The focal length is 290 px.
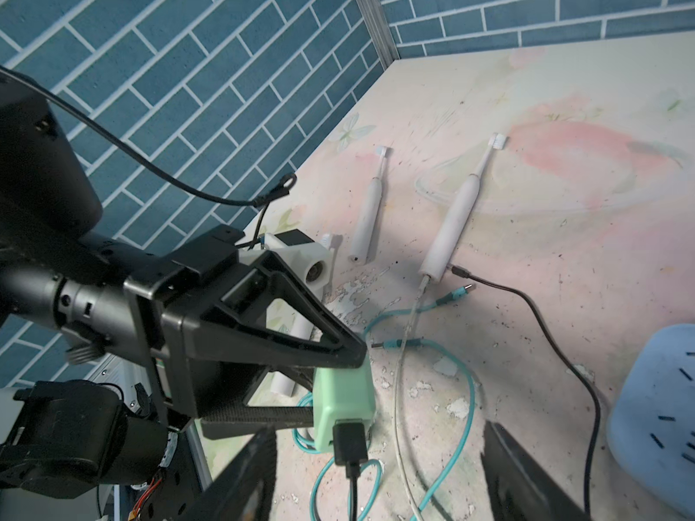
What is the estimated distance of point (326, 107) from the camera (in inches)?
26.34

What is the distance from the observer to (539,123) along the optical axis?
0.355m

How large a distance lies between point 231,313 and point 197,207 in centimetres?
54.1

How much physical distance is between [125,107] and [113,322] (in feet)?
1.563

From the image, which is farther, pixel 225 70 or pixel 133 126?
pixel 225 70

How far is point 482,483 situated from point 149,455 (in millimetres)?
352

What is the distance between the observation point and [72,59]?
1.455ft

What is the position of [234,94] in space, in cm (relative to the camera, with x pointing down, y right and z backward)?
(-28.2, -20.3, -56.4)

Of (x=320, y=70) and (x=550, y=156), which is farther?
(x=320, y=70)

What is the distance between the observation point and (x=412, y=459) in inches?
9.22

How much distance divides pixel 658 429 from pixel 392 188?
0.363 m

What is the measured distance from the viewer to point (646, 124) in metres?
0.279

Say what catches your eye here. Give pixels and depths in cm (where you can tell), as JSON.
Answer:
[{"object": "shorter toothbrush", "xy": [369, 212], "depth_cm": 41.8}, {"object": "blue power strip", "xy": [690, 406], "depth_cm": 15.2}, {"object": "black USB plug", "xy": [350, 440], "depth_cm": 13.4}, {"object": "longer toothbrush", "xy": [451, 221], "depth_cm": 32.2}, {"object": "pale cable", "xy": [422, 284]}, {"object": "black cable", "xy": [459, 272]}]

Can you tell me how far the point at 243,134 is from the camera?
0.597 meters

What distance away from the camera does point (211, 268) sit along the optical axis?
14.2cm

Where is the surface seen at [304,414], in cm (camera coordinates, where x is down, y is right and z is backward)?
(8.2, -2.4, -16.6)

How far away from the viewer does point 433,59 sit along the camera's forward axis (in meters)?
0.597

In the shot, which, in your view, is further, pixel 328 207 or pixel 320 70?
pixel 320 70
